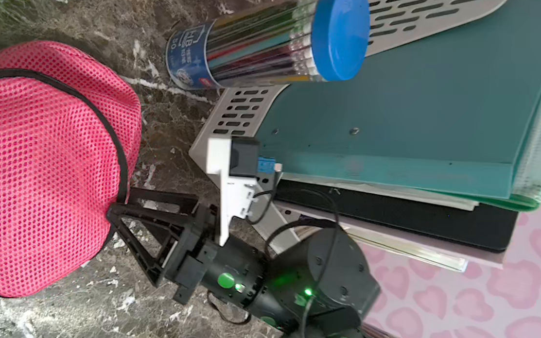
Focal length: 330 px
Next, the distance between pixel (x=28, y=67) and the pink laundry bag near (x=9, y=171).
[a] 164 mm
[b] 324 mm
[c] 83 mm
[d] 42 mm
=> c
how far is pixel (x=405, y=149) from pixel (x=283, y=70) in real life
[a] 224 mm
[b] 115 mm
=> b
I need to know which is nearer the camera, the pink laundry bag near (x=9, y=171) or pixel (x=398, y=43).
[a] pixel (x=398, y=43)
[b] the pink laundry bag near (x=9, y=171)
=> b
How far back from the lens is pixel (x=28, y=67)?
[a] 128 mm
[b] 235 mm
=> b
